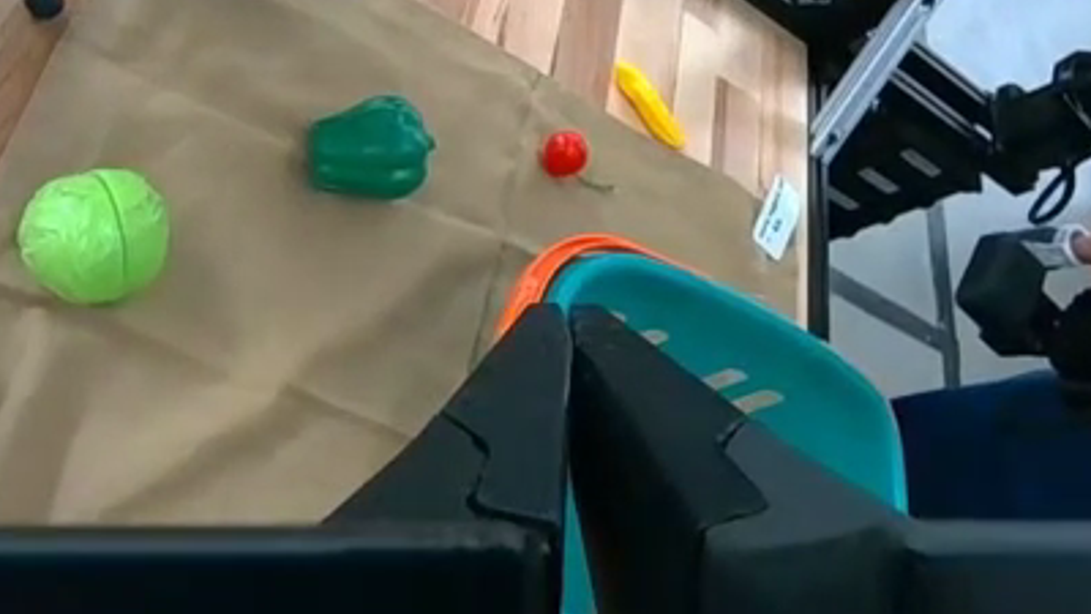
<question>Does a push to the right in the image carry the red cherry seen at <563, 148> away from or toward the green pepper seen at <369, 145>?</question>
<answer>Away from</answer>
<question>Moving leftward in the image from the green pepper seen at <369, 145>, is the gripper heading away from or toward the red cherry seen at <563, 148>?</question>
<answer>Away from</answer>
